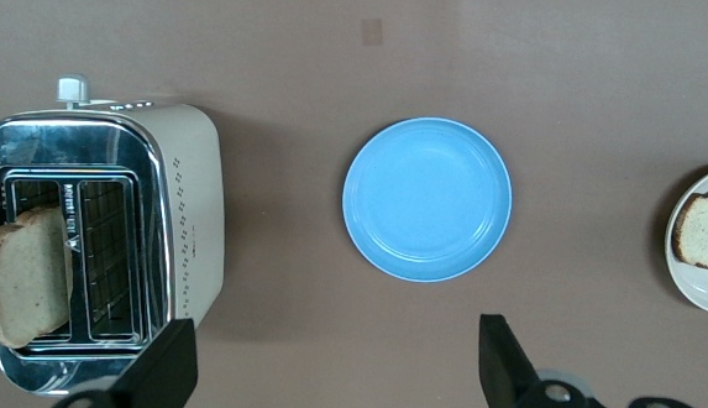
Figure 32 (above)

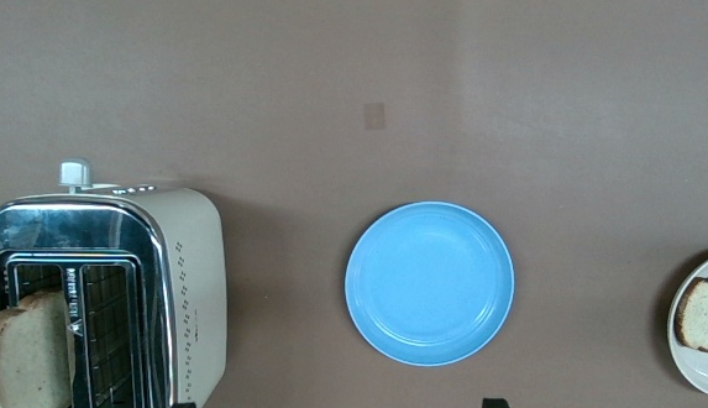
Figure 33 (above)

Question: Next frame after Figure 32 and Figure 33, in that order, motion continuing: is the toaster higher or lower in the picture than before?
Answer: lower

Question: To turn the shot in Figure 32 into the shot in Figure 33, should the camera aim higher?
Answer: yes

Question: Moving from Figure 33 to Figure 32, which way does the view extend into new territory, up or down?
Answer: down

